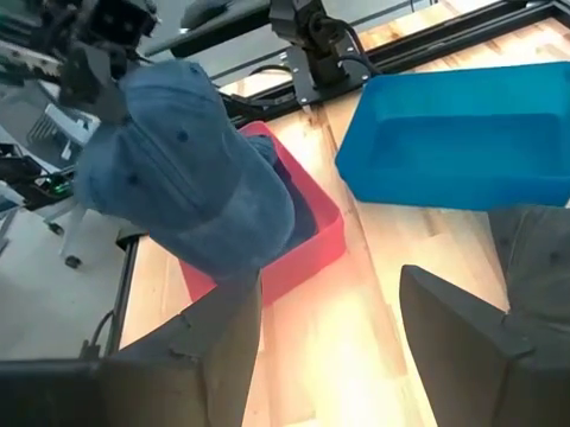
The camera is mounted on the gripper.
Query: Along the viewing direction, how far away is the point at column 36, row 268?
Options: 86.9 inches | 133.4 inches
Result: 86.9 inches
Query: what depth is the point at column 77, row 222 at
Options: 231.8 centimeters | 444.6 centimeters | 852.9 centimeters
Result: 231.8 centimeters
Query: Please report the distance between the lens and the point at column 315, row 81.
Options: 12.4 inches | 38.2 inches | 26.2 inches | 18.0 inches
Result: 26.2 inches
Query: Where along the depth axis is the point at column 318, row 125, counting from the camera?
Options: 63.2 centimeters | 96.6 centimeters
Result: 63.2 centimeters
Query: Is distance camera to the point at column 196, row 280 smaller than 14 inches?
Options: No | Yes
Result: No
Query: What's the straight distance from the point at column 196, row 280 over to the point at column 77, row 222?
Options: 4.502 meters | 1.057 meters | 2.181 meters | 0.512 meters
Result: 2.181 meters
